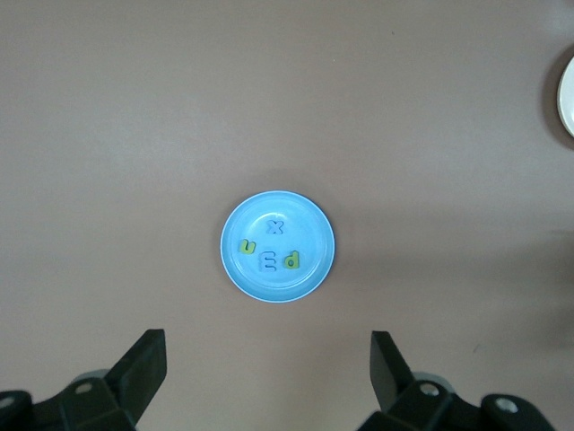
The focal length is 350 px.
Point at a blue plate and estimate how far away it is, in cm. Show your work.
Position in the image: (278, 238)
Edge pixels: (221, 246), (334, 246)
Size in pixels = 334 - 221 = 113 px
Real size ≈ 19.9 cm
Depth = focal length * real size / size in pixels = 350 * 19.9 / 113 = 61.6 cm
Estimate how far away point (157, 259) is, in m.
0.631
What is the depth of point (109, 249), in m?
0.626
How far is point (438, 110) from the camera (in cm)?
61.0
